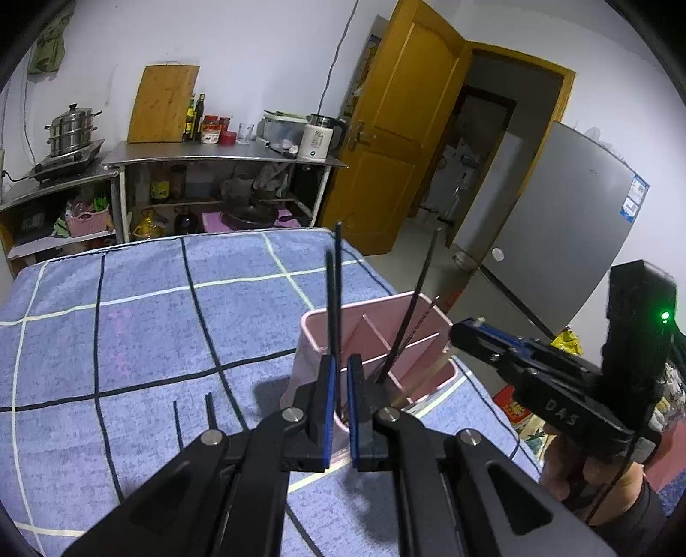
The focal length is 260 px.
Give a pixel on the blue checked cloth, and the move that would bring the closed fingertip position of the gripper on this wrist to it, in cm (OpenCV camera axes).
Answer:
(128,321), offset (-28.8, 0.3, 14.4)

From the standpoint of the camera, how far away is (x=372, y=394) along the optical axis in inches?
3.60

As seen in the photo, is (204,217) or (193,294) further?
(204,217)

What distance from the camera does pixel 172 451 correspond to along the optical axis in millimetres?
189

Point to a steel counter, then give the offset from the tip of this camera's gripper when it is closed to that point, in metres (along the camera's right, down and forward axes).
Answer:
[223,156], offset (-0.491, -0.623, 0.802)

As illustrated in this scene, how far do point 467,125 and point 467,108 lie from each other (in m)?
0.274

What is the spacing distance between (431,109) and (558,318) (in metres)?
1.506

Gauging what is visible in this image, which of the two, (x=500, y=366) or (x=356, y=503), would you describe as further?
(x=356, y=503)

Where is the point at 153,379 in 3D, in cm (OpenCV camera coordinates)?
(-21.3, 9.7, 23.6)

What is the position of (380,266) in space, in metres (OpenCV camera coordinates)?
(0.323, -0.218, 2.045)

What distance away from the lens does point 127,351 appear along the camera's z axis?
0.808 feet

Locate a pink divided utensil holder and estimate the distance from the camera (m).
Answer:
[363, 333], 0.252 m

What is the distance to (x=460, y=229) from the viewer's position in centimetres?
282.7

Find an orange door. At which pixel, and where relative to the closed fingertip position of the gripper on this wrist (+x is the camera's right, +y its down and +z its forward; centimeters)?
[398, 142], offset (38.2, -101.9, 133.9)

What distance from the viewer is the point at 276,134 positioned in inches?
47.15

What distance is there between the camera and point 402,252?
7.865 ft

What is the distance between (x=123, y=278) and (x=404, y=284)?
1.855 m

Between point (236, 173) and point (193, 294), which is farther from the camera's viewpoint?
point (236, 173)

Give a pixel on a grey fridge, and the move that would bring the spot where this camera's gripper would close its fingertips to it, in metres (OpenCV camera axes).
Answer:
(557,223), offset (0.854, -0.313, 0.610)

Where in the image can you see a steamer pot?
[71, 128]

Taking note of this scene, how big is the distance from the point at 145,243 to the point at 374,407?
19.71 inches

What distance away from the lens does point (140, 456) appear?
0.553 ft

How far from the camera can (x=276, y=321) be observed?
0.371 m
